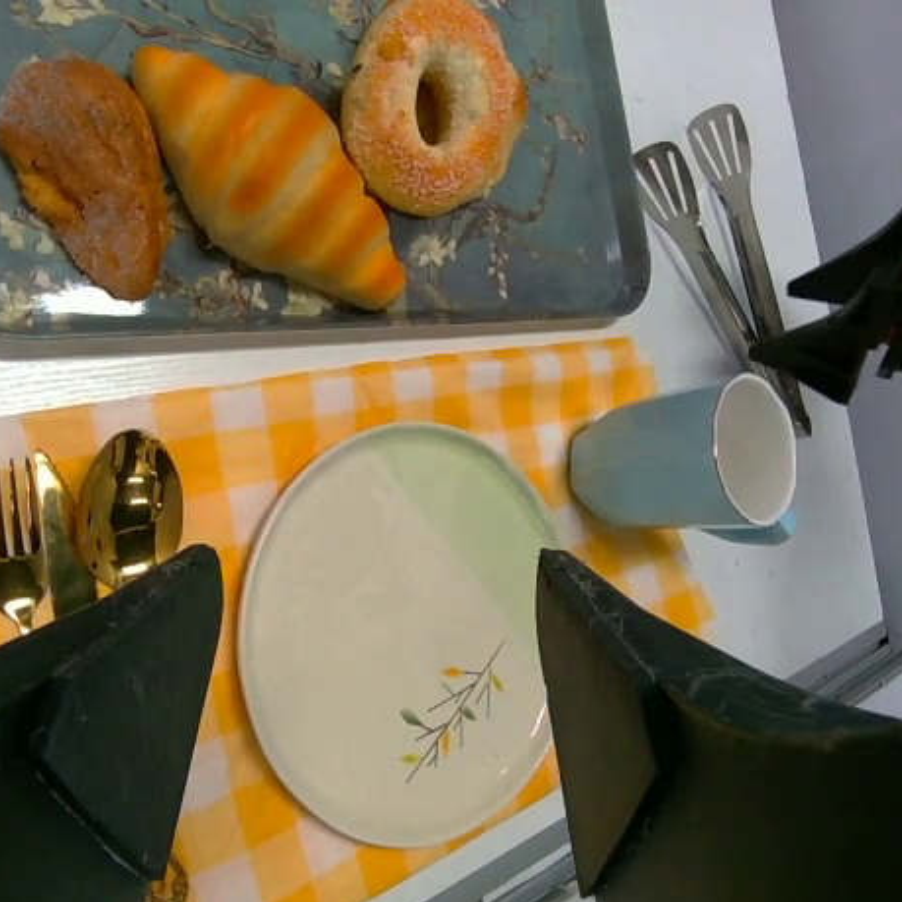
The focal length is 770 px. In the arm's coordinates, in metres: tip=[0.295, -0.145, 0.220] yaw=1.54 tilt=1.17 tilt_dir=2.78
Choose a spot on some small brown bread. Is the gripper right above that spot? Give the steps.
Small brown bread: at (75, 138)
Spot straight below the gripper: (91, 590)
Error right in the image ≈ -0.025 m
Error up in the image ≈ 0.176 m
Image right, in the arm's axes = (cos(yaw), sin(yaw)) = (cos(1.54), sin(1.54)) = (0.031, 1.000)
Image up, in the arm's axes = (-sin(yaw), cos(yaw)) = (-1.000, 0.031)
Move = error right × image right + error up × image up = -0.025 × (0.031, 1.000) + 0.176 × (-1.000, 0.031) = (-0.177, -0.020) m
Goal = tip + move = (0.295, -0.145) + (-0.177, -0.020) = (0.118, -0.165) m
Distance to move = √((-0.177)² + (-0.020)²) = 0.178 m
Lined up (within 0.02 m)? 0.178 ≥ 0.02, so no
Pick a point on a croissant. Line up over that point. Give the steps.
Croissant: at (264, 171)
Spot straight below the gripper: (91, 590)
Error right in the image ≈ 0.044 m
Error up in the image ≈ 0.174 m
Image right, in the arm's axes = (cos(yaw), sin(yaw)) = (cos(1.54), sin(1.54)) = (0.031, 1.000)
Image up, in the arm's axes = (-sin(yaw), cos(yaw)) = (-1.000, 0.031)
Move = error right × image right + error up × image up = 0.044 × (0.031, 1.000) + 0.174 × (-1.000, 0.031) = (-0.173, 0.049) m
Goal = tip + move = (0.295, -0.145) + (-0.173, 0.049) = (0.122, -0.096) m
Distance to move = √((-0.173)² + 0.049²) = 0.180 m
Lined up to begin with (within 0.02 m)? 0.180 ≥ 0.02, so no
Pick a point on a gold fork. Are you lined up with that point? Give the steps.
Gold fork: at (14, 584)
Spot straight below the gripper: (91, 590)
Error right in the image ≈ -0.028 m
Error up in the image ≈ 0.002 m
Image right, in the arm's axes = (cos(yaw), sin(yaw)) = (cos(1.54), sin(1.54)) = (0.031, 1.000)
Image up, in the arm's axes = (-sin(yaw), cos(yaw)) = (-1.000, 0.031)
Move = error right × image right + error up × image up = -0.028 × (0.031, 1.000) + 0.002 × (-1.000, 0.031) = (-0.003, -0.028) m
Goal = tip + move = (0.295, -0.145) + (-0.003, -0.028) = (0.292, -0.173) m
Distance to move = √((-0.003)² + (-0.028)²) = 0.028 m
Lined up (within 0.02 m)? 0.028 ≥ 0.02, so no
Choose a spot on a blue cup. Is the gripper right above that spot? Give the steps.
Blue cup: at (696, 456)
Spot straight below the gripper: (91, 590)
Error right in the image ≈ 0.272 m
Error up in the image ≈ 0.073 m
Image right, in the arm's axes = (cos(yaw), sin(yaw)) = (cos(1.54), sin(1.54)) = (0.031, 1.000)
Image up, in the arm's axes = (-sin(yaw), cos(yaw)) = (-1.000, 0.031)
Move = error right × image right + error up × image up = 0.272 × (0.031, 1.000) + 0.073 × (-1.000, 0.031) = (-0.065, 0.274) m
Goal = tip + move = (0.295, -0.145) + (-0.065, 0.274) = (0.230, 0.129) m
Distance to move = √((-0.065)² + 0.274²) = 0.282 m
Lined up (within 0.02 m)? 0.282 ≥ 0.02, so no
